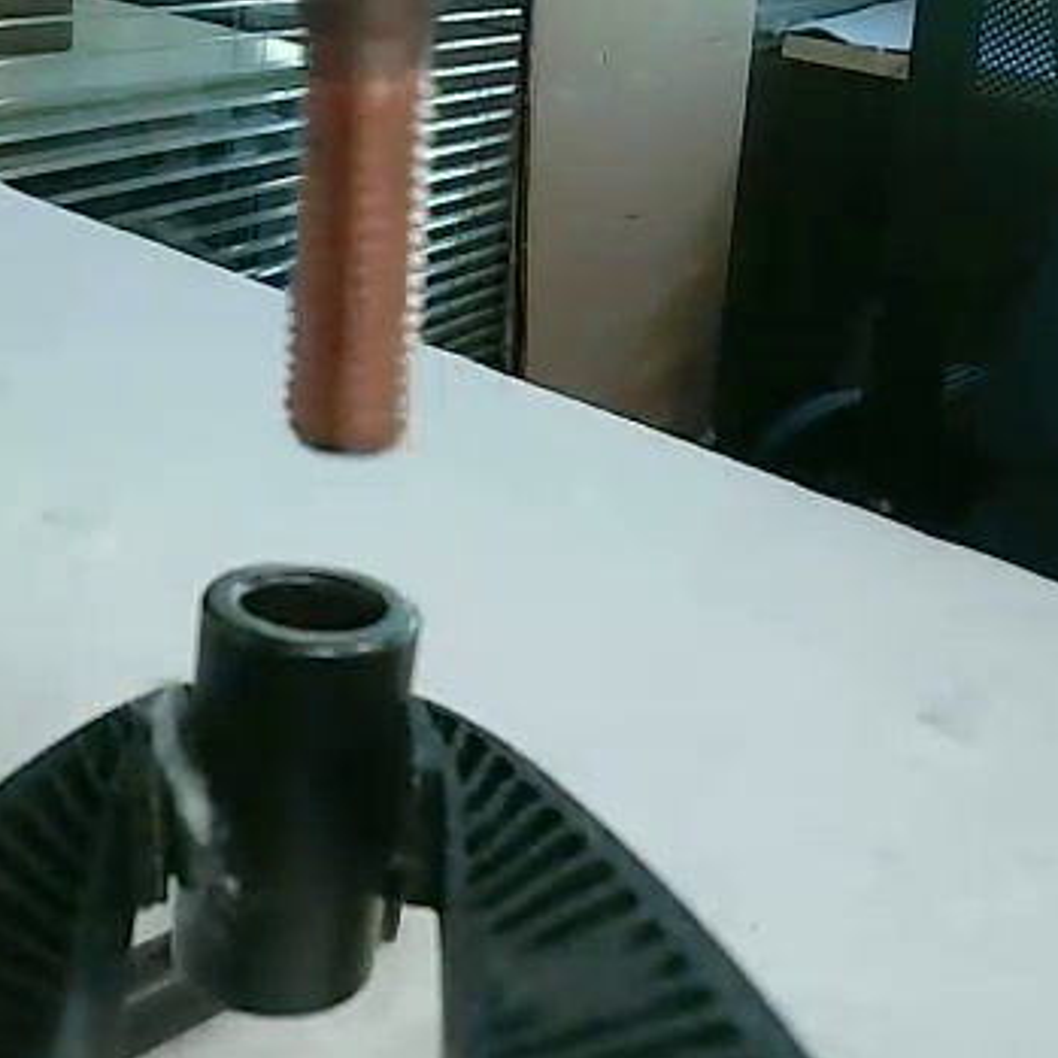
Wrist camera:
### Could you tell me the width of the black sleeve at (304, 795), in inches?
0.9 in

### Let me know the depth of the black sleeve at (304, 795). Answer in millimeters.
120 mm

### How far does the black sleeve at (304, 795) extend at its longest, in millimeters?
42 mm

